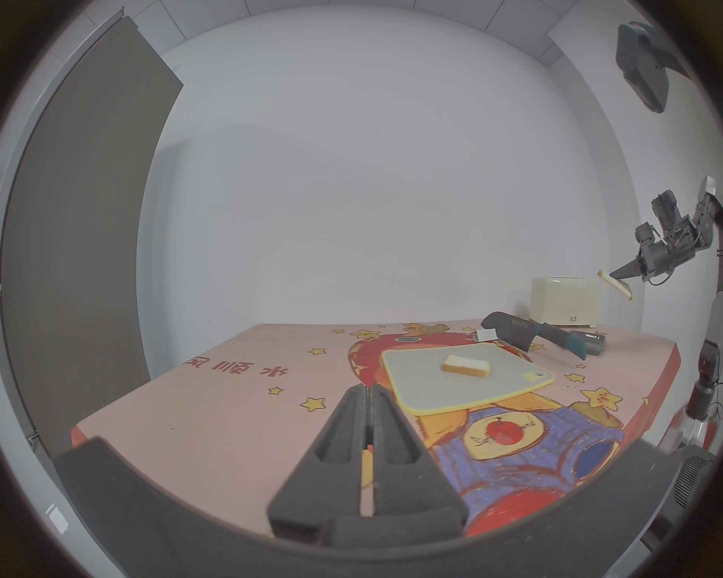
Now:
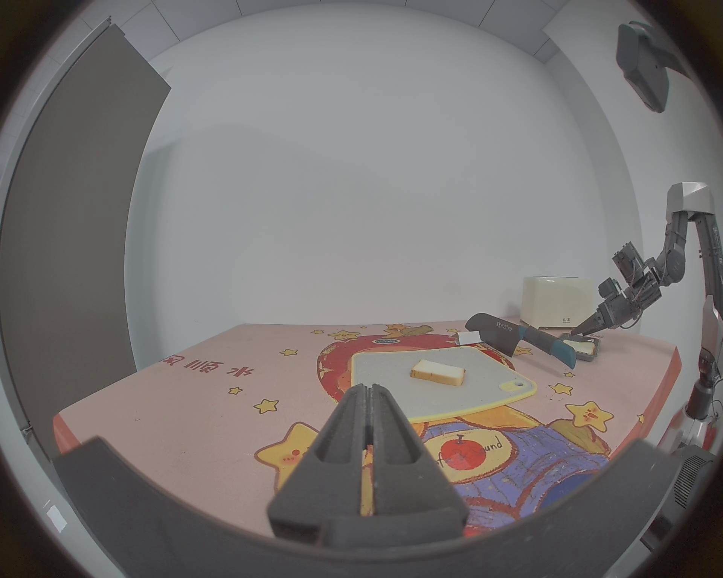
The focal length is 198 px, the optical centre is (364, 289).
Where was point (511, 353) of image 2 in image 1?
[526, 349]
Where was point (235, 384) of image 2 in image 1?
[273, 384]
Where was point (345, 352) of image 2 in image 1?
[373, 350]
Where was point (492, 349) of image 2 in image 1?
[508, 345]
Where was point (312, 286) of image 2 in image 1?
[330, 286]
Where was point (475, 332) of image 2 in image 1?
[492, 330]
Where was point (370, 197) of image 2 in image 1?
[387, 199]
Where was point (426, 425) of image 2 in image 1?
[468, 411]
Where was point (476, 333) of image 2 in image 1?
[492, 331]
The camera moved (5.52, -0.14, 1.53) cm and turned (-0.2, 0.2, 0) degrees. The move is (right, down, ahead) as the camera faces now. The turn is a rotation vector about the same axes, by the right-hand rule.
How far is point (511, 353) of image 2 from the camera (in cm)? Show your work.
In image 1: (526, 349)
Lens distortion: too large to triangulate
Depth by eye ≈ 32.3 cm
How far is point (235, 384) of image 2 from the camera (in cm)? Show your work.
In image 1: (273, 384)
Lens distortion: too large to triangulate
Depth by eye ≈ 24.2 cm
